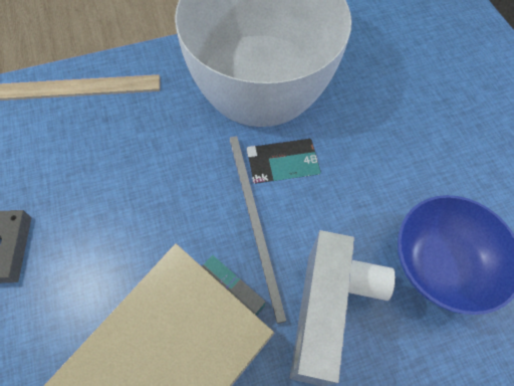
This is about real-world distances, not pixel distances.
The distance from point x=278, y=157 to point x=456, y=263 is 24.1 centimeters.
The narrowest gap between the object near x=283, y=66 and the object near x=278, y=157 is 2.5 centimeters.
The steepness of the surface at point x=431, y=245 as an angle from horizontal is 1 deg.
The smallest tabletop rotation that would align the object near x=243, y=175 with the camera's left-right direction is 76 deg.
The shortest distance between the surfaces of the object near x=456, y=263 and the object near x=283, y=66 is 17.2 centimeters.
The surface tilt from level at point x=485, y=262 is 40 deg.
